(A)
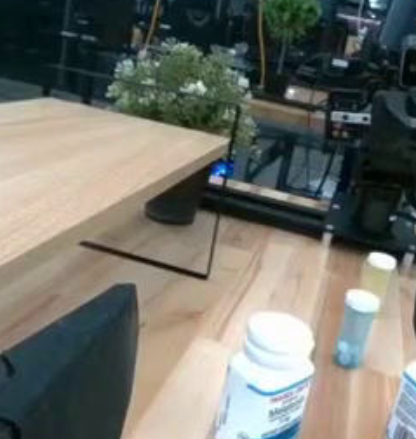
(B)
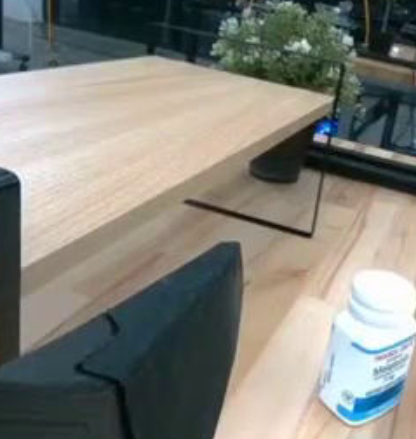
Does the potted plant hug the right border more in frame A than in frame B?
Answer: no
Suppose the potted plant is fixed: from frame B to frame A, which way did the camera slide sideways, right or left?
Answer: right
